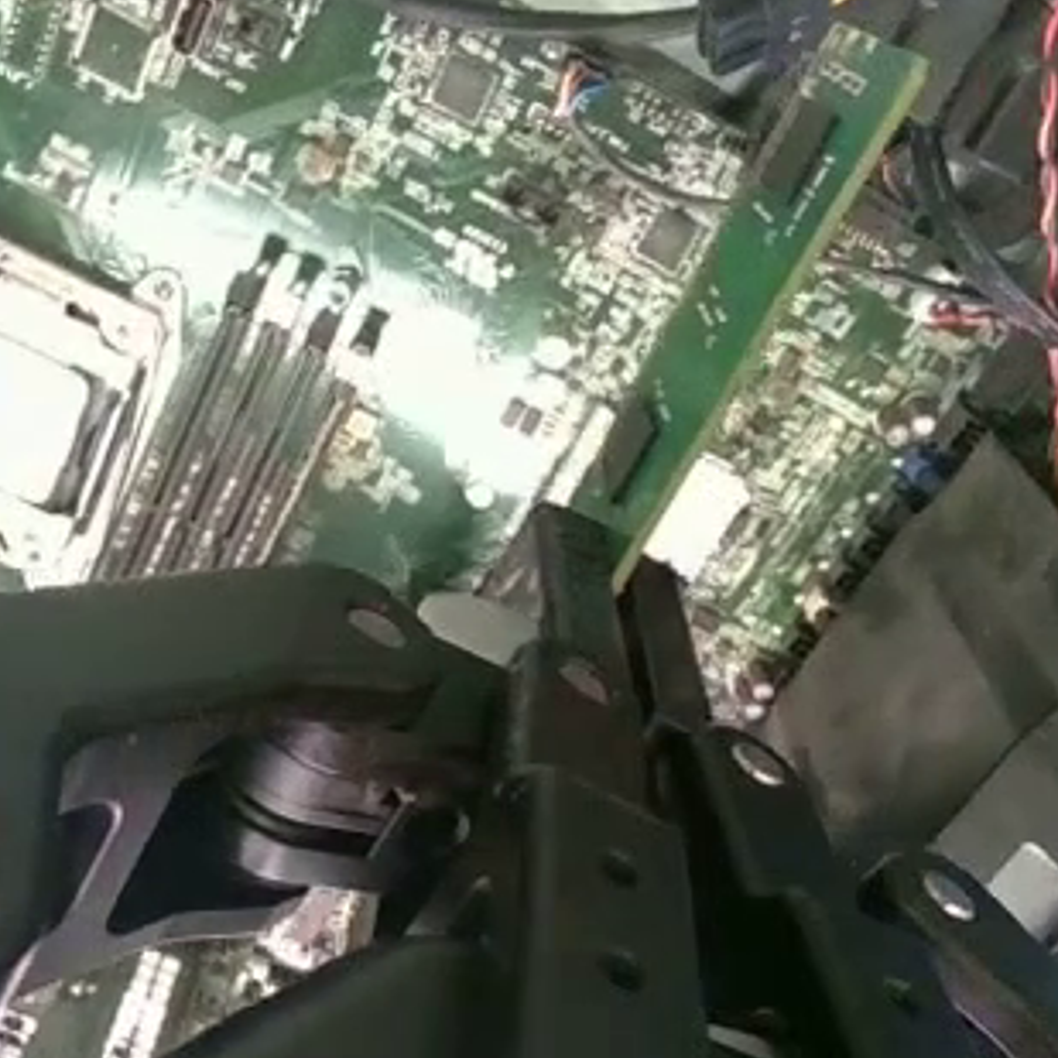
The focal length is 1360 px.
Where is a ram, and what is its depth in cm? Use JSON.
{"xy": [778, 227], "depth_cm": 15.1}
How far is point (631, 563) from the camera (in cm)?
15.4
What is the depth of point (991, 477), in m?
0.304
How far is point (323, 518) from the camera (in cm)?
36.1
